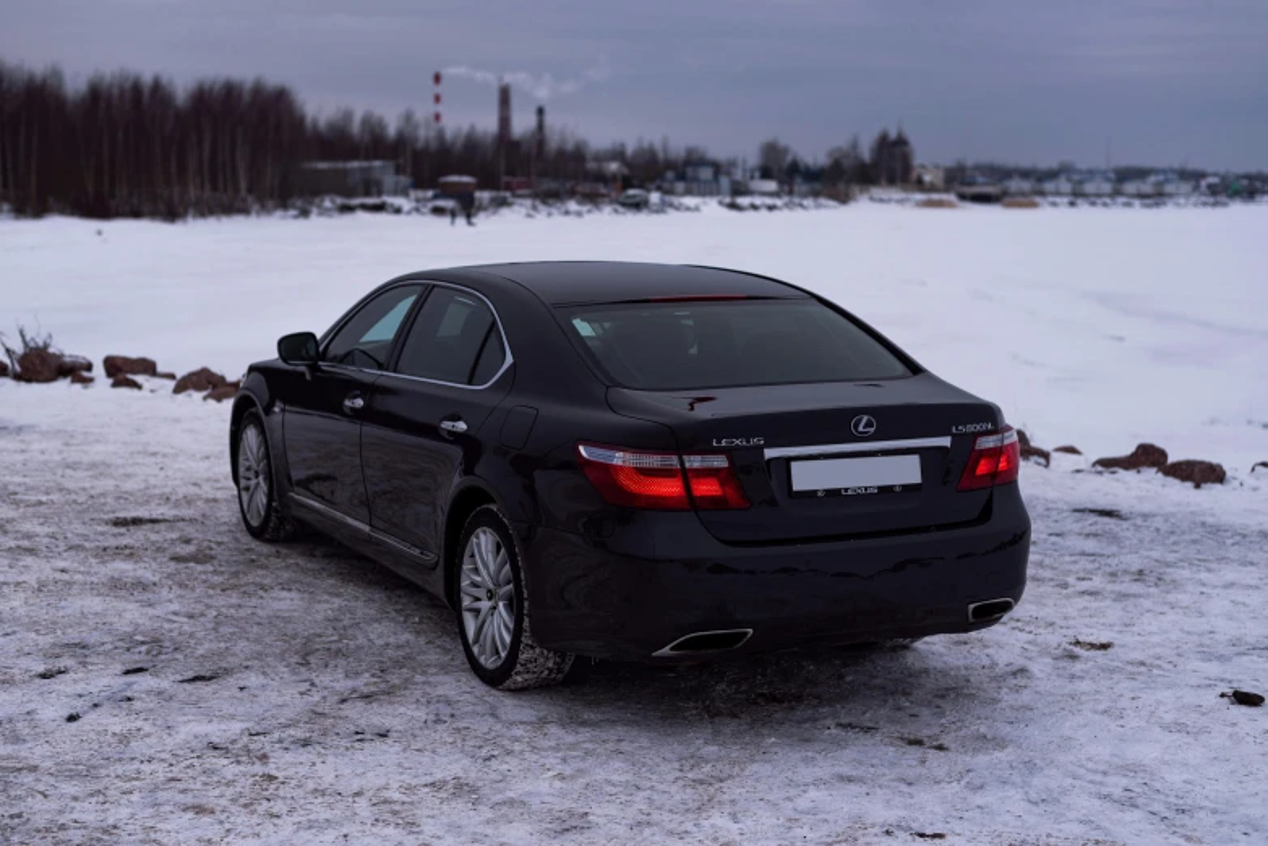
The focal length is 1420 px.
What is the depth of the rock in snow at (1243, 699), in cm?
527.7
